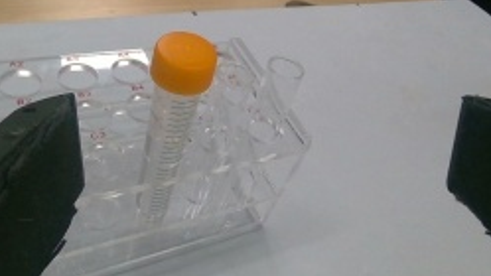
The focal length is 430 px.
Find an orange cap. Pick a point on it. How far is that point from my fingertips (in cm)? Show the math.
Where the fingertips would meet: at (256, 136), depth: about 11.4 cm
Orange cap: at (184, 62), depth: about 13.5 cm
Forward = object depth - fingertip depth = 13.5 - 11.4 = 2.1 cm
Right of the fingertips: about -2.1 cm
Down from the fingertips: about -2.2 cm
Straight-line distance = sqrt(forward^2 + right^2 + down^2) = sqrt(2.1^2 + (-2.1)^2 + (-2.2)^2) = 3.7 cm
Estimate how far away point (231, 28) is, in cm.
38.0
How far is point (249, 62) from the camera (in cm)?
22.6
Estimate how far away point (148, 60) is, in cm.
21.2
